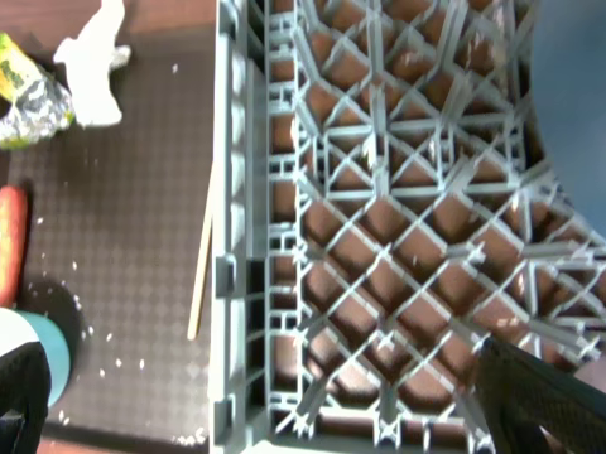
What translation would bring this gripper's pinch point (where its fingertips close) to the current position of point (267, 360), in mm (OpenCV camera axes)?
(-22, 78, 249)

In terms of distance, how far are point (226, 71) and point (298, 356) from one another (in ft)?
0.76

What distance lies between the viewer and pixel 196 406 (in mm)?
365

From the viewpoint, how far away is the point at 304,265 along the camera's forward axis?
350mm

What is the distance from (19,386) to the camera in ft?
0.25

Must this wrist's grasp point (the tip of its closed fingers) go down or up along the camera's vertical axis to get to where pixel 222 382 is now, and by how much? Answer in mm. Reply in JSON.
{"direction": "down", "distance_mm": 68}

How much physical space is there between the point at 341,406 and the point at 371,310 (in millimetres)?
81

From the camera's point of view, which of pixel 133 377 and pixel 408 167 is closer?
pixel 408 167

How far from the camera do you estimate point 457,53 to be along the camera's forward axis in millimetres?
348

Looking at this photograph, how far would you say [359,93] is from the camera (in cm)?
35.5

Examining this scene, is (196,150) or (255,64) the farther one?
(196,150)

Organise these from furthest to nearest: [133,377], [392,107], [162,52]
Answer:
[162,52] > [133,377] > [392,107]

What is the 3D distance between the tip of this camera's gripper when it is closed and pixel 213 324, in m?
0.18

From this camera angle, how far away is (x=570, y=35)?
20.2 cm

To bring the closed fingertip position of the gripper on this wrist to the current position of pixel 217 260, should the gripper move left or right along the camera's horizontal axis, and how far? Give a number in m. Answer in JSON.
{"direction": "left", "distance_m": 0.049}

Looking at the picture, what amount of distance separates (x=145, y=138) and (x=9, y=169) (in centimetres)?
17.8

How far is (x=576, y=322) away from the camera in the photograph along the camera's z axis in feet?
1.00

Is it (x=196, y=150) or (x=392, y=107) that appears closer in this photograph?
(x=392, y=107)

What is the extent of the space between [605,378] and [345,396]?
174 millimetres

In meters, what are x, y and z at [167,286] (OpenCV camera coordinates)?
(-0.130, 0.057, 0.382)

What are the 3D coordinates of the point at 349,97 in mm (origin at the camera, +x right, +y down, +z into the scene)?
(38, -110, 351)

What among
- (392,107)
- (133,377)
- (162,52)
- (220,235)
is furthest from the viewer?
(162,52)

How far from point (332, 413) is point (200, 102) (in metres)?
0.31

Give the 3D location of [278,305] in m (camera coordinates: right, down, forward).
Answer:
(-0.022, 0.068, 0.352)

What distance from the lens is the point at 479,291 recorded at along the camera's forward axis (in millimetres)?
327

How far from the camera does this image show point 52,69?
1.443 ft

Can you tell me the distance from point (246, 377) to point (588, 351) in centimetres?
24.0
